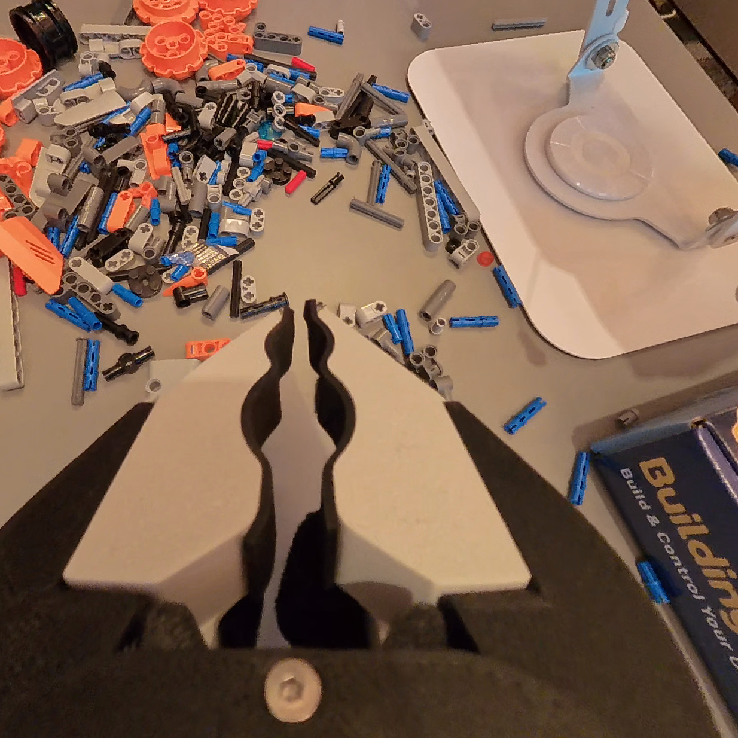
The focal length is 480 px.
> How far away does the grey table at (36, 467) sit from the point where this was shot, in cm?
about 18.1 centimetres
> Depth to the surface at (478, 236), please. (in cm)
about 27.4 centimetres
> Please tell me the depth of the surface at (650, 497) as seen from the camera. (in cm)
about 20.9 centimetres
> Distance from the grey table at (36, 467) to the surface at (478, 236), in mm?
about 244 millimetres
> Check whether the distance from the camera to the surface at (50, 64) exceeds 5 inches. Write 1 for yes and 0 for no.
1
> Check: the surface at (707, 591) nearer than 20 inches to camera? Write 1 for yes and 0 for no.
1
